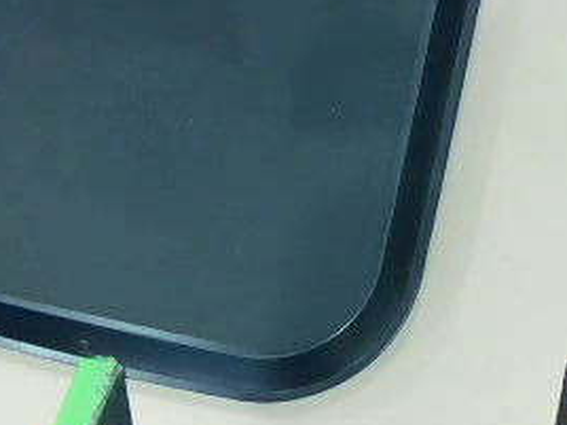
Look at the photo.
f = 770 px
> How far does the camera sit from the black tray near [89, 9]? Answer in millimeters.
Approximately 283 millimeters
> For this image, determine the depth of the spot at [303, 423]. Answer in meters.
Approximately 0.308 meters
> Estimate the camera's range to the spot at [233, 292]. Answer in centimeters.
Approximately 29.6 centimeters
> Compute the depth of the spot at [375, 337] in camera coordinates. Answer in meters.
Approximately 0.288 meters
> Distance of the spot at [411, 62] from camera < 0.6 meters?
Yes
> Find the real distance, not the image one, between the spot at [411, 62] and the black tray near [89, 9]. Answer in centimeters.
Approximately 12.6 centimeters
